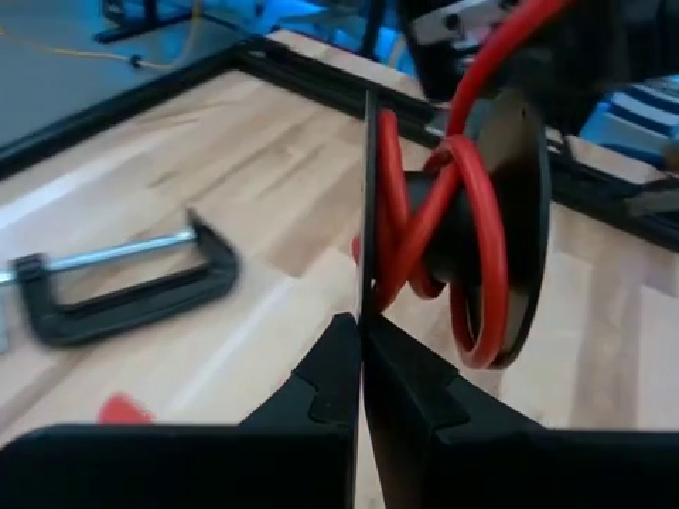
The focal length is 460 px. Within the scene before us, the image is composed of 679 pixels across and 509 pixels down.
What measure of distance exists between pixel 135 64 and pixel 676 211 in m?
2.548

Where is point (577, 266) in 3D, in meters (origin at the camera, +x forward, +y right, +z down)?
(0.450, 0.226, 0.012)

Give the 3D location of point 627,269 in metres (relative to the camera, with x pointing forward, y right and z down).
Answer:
(0.461, 0.278, 0.015)

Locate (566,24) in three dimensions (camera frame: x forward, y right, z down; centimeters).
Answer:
(14.8, 7.1, -7.2)

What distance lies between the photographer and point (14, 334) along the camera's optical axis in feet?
0.943

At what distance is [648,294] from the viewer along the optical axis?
0.440 meters

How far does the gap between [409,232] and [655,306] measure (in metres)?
0.421

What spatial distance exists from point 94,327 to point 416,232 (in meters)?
0.262

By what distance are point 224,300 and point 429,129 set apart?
0.340m

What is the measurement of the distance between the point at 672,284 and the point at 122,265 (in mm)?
500

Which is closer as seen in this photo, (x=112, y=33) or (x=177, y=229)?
(x=177, y=229)

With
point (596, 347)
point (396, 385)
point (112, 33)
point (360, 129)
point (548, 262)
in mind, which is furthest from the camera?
point (112, 33)

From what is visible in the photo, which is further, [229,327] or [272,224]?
[272,224]

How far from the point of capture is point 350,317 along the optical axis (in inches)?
4.05

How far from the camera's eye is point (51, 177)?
15.84 inches

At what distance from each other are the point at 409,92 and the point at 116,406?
0.565m

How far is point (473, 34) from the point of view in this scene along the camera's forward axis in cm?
17.5

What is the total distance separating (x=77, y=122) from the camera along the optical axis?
0.443m

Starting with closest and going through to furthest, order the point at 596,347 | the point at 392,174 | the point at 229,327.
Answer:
the point at 392,174 → the point at 229,327 → the point at 596,347

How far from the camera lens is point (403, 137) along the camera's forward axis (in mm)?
566

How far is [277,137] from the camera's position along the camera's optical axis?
1.700 ft

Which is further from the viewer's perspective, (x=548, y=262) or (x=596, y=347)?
(x=548, y=262)

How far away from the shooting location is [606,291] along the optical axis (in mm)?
431
